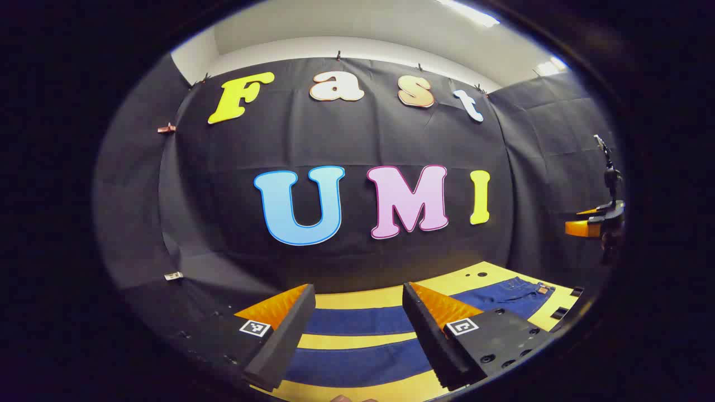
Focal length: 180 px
The yellow desk at (357,301) is how far from the camera? No need to be exact. Write numbers in words.
fifty-seven centimetres
Hey, which is nearer the camera, the spot at (500,192) or the spot at (284,141)?
the spot at (284,141)
How far is the spot at (310,266) from where the picture was taken? No need to be exact. Write numbers in words.
sixty centimetres
Give me the depth of the spot at (428,250). No need to be exact. Write numbers in words.
sixty-nine centimetres
Depth to the spot at (368,228), please. No need to be exact. Write numbers in words.
sixty-three centimetres
distance from the yellow desk at (357,301) to the spot at (368,228)? No need to be exact. Write numbers in words.
thirty-two centimetres
quick q: the spot at (225,273) under 23 centimetres from the cam? (yes/no)
no
From this vantage point, how far off is the spot at (388,120)? No need to be exact. Write numbers in words.
sixty-three centimetres
